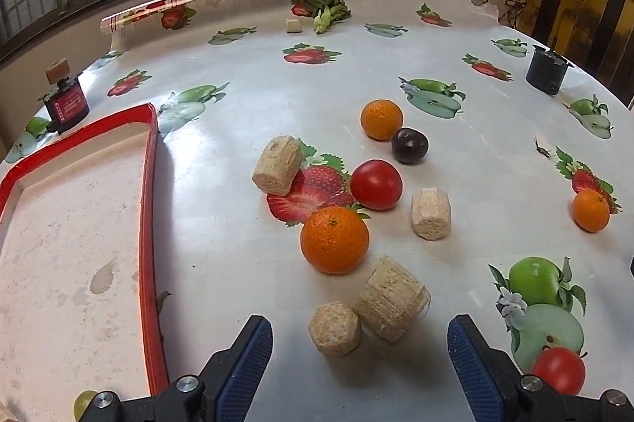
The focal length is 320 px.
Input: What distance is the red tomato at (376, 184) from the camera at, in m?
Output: 0.189 m
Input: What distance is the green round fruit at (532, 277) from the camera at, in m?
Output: 0.183 m
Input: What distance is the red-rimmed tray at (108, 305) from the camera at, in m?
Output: 0.143 m
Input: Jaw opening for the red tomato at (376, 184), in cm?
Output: 3.2 cm
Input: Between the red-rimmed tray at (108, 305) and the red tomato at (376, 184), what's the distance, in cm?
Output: 18.2 cm
